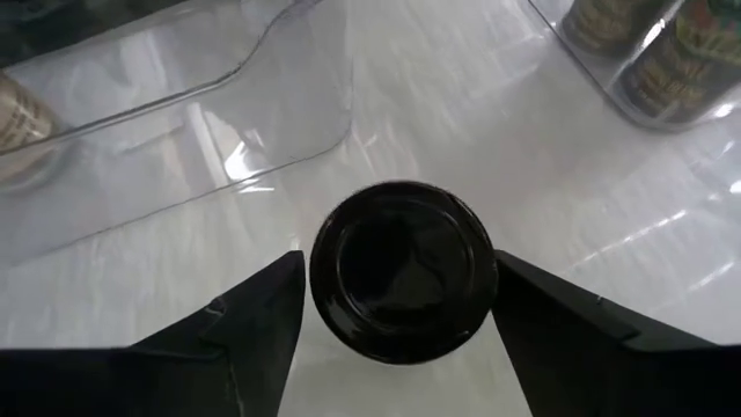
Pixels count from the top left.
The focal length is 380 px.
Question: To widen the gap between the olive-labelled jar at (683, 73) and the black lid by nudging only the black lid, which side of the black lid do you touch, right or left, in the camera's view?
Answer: right

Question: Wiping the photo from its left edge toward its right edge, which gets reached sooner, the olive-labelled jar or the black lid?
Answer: the black lid

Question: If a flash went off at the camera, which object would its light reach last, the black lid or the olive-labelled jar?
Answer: the olive-labelled jar

